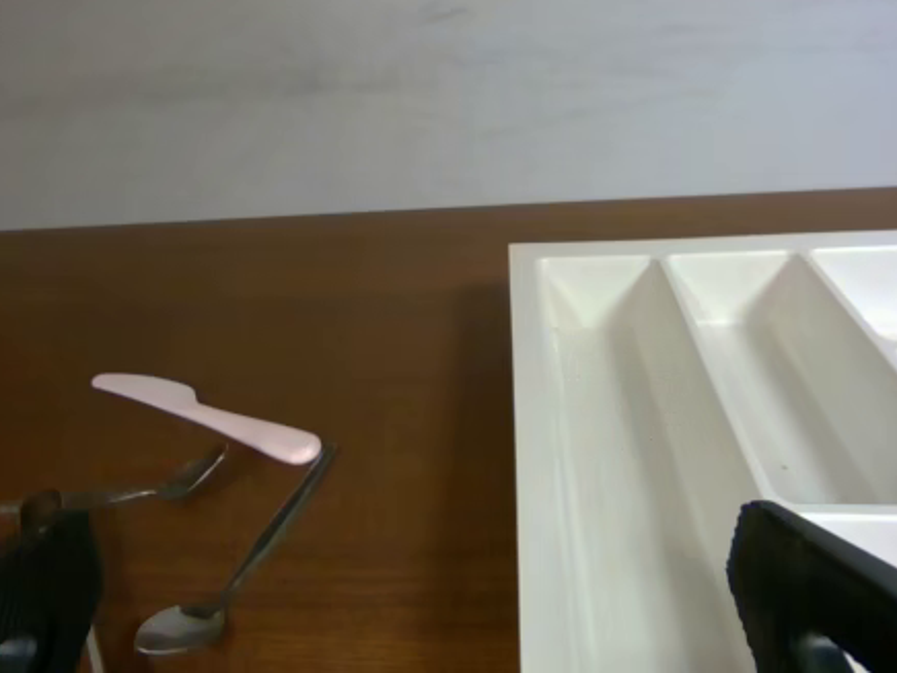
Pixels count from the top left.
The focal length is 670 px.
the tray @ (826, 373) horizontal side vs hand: Right
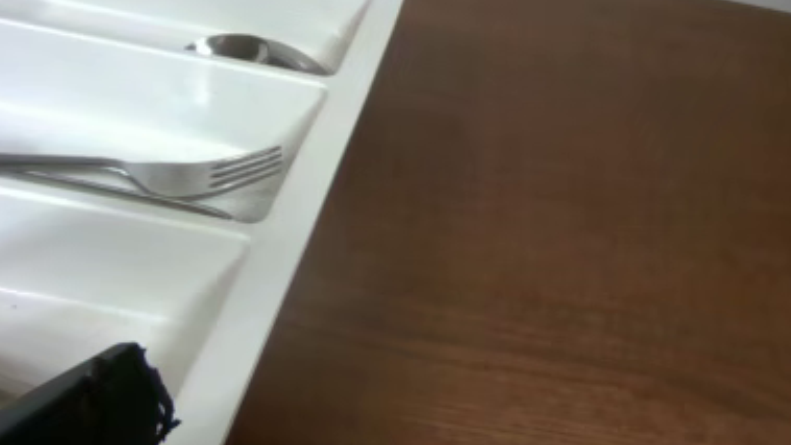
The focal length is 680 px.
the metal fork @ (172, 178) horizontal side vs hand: Left
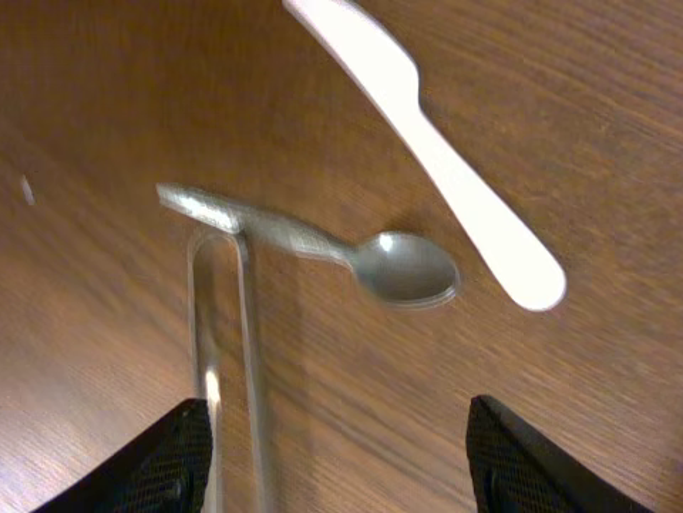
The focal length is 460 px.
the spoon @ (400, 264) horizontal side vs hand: Right
